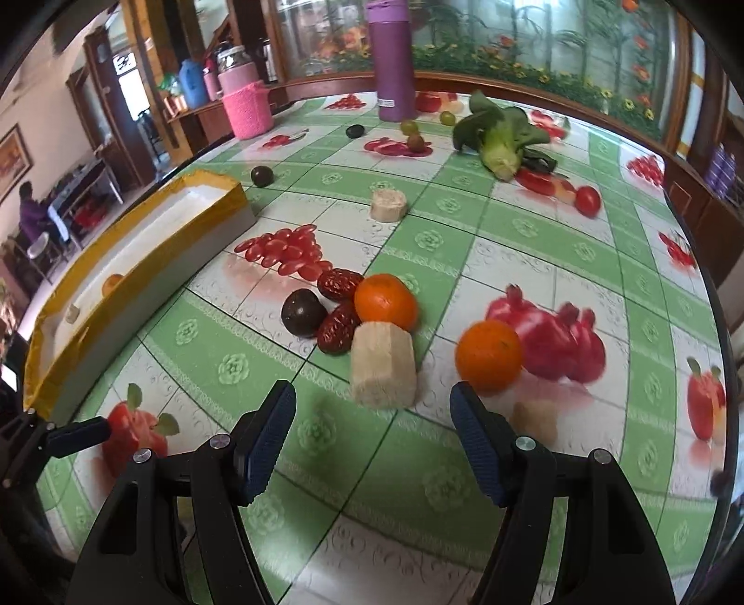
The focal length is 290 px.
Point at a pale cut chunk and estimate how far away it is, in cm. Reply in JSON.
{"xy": [384, 366], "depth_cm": 11.9}
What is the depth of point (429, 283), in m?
0.181
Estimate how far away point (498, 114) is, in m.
0.232
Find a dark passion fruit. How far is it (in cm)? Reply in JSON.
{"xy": [303, 312], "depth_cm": 15.3}
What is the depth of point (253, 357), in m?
0.161
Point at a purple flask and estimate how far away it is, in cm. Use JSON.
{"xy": [393, 65], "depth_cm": 30.3}
